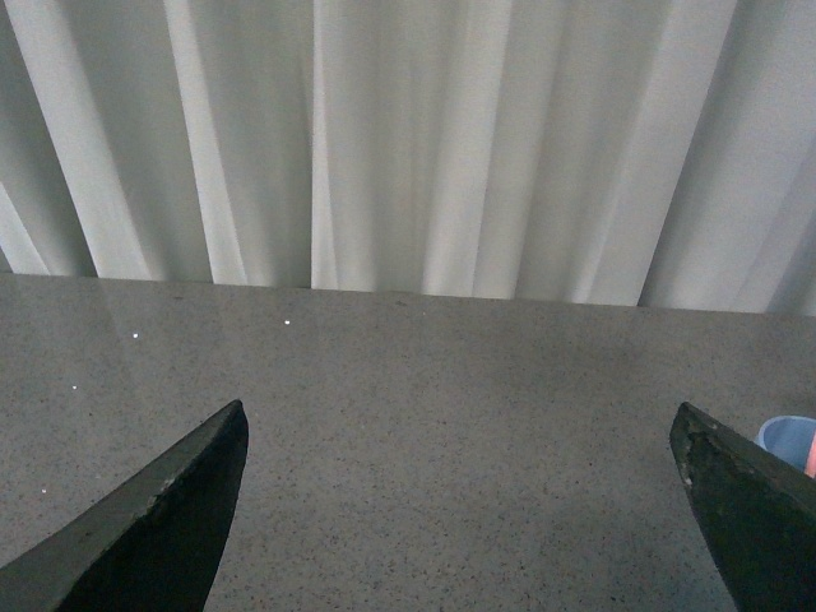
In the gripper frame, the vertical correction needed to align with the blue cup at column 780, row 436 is 0.182 m down.
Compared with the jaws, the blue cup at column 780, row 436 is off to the right.
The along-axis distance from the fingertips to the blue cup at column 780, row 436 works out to 0.184 m.
